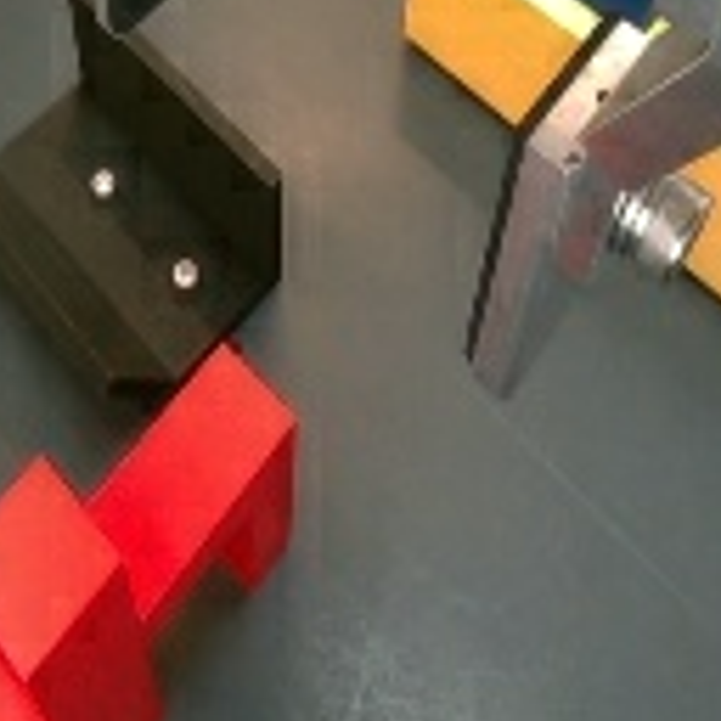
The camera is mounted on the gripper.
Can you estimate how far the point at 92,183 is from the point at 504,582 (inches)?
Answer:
7.9 inches
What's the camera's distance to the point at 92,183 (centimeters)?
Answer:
35.3 centimeters
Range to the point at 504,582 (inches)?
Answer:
12.4 inches
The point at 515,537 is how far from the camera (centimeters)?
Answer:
32.2 centimeters
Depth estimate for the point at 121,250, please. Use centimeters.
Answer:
34.7 centimeters
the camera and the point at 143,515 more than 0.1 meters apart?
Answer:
yes
